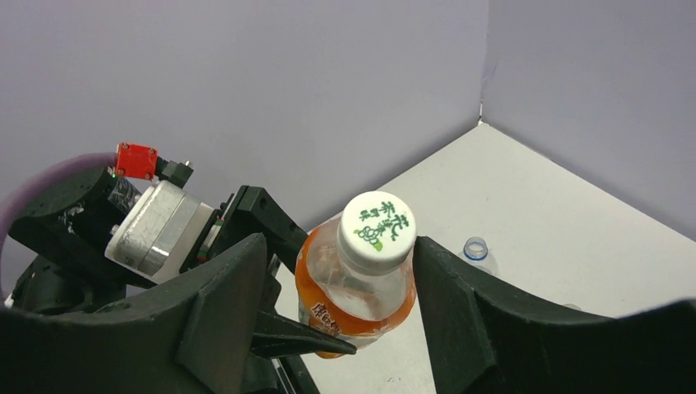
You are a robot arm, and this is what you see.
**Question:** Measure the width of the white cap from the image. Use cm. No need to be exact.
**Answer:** 3 centimetres.

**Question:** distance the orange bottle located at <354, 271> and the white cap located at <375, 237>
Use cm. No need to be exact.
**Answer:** 2 centimetres.

